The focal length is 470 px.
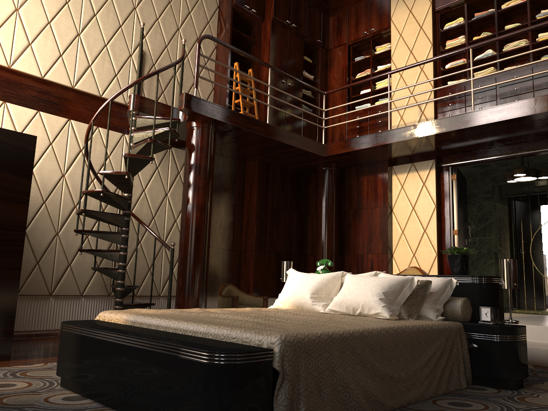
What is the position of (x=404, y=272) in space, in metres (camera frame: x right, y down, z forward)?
(1.59, 0.82, 5.77)

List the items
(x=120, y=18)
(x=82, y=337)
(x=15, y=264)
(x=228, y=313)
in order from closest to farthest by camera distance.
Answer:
(x=82, y=337) → (x=228, y=313) → (x=15, y=264) → (x=120, y=18)

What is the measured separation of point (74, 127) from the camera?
4858 millimetres

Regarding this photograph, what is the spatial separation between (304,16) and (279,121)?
1783mm

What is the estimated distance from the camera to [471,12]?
6.09 m

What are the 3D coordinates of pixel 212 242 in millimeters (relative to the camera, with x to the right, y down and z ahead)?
(-775, 471, 6006)

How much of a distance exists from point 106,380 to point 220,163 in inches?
172

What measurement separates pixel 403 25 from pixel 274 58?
1803mm

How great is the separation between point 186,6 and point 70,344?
4.91 meters

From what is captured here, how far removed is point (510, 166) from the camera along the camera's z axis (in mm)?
6654

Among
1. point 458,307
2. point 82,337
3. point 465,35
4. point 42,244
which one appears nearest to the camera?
point 82,337

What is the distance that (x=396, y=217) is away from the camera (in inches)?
240

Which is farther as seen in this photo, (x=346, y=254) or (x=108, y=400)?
(x=346, y=254)

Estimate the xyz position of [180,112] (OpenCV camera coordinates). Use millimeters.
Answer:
(-992, -981, 5013)

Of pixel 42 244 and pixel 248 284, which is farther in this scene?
pixel 248 284

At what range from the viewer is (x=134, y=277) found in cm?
491

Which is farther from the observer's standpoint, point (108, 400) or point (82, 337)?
point (82, 337)

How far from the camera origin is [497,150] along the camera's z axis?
5.47 metres

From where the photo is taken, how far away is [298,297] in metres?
3.19

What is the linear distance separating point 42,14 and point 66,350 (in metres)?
3.75

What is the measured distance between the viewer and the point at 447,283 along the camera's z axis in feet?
9.97

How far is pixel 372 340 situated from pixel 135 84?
3300 millimetres

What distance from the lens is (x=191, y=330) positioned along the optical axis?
2090mm
